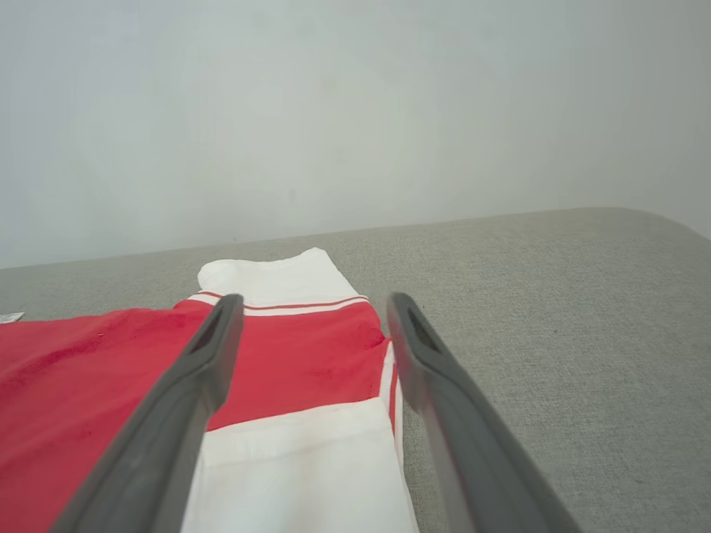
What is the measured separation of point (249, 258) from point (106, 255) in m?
0.391

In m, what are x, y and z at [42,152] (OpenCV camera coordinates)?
(-0.476, -0.175, 0.506)

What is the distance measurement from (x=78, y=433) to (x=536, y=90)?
0.583 meters

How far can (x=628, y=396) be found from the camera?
0.212 m

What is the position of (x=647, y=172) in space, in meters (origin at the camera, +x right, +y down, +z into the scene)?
(0.413, -0.134, 0.534)

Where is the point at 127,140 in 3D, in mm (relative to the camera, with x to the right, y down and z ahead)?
(-333, -185, 501)

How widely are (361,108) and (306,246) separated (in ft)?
0.711

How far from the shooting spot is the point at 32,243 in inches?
23.19

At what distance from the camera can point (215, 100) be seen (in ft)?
1.562

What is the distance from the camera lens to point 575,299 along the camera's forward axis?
283 mm

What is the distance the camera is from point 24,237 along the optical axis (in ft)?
1.912

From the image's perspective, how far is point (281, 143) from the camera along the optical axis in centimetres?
50.9

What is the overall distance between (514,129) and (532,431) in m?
0.425

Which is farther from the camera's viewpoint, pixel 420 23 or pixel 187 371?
pixel 420 23

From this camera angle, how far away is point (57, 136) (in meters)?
0.495

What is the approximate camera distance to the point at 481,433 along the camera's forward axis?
0.068 meters

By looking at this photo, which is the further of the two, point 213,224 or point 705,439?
point 213,224

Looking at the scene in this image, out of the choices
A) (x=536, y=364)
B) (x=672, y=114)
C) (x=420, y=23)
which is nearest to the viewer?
(x=536, y=364)

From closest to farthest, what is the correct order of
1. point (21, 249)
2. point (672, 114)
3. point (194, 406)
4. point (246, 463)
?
1. point (194, 406)
2. point (246, 463)
3. point (672, 114)
4. point (21, 249)

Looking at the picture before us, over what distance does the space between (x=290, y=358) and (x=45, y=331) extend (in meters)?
0.225

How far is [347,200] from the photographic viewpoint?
556mm

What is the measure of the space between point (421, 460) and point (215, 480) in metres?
0.104

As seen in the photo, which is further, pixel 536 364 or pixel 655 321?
pixel 655 321
